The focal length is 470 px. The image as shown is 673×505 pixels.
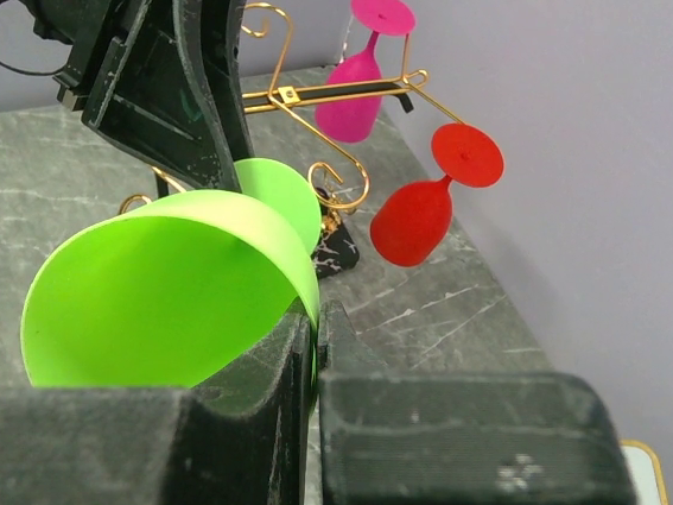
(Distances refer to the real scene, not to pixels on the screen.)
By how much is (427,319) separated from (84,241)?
22.72 inches

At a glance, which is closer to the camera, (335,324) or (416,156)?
(335,324)

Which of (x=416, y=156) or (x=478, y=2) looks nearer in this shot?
(x=478, y=2)

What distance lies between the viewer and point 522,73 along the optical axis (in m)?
0.579

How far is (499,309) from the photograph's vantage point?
0.697m

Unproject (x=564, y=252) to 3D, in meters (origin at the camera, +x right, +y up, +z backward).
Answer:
(0.295, 0.000, -0.601)

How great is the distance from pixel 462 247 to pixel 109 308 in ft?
2.129

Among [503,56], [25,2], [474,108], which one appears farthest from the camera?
[474,108]

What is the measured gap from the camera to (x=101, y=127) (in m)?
0.241

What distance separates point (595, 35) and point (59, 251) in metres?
0.550

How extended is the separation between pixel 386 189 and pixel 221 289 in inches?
23.93

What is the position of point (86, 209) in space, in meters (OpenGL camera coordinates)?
(-0.342, 0.058, -0.635)

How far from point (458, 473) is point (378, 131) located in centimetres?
83.9

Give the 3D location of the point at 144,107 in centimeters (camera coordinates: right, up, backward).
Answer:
(-10.0, 7.5, -24.1)

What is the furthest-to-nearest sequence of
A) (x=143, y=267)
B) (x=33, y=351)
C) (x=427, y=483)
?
(x=143, y=267), (x=33, y=351), (x=427, y=483)

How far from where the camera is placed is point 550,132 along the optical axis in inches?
22.40

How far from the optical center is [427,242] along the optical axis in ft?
1.733

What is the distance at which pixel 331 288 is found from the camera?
0.655 metres

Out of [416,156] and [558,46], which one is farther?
[416,156]

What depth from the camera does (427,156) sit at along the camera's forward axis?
792mm

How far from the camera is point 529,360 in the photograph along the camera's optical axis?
0.664 m

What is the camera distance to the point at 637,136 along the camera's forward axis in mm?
475

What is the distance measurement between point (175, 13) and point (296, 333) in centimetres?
17.6
